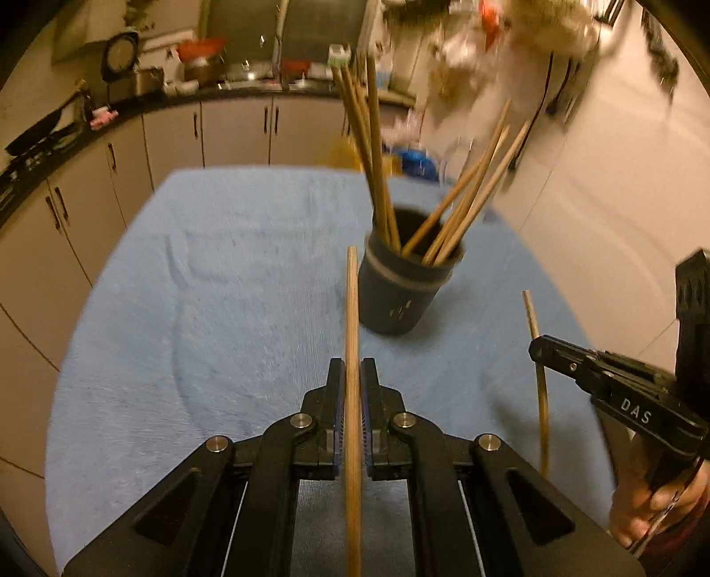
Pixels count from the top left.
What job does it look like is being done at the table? Thin wooden sticks seem to be being put into or taken out of a cup, using grippers.
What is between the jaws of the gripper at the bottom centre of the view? A thin, light-brown wooden stick is held upright between the jaws.
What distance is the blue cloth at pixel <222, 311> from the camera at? 24.8 cm
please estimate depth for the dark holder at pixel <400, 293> 23.6 cm
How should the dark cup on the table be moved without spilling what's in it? Grip it firmly by its sides and keep it upright.
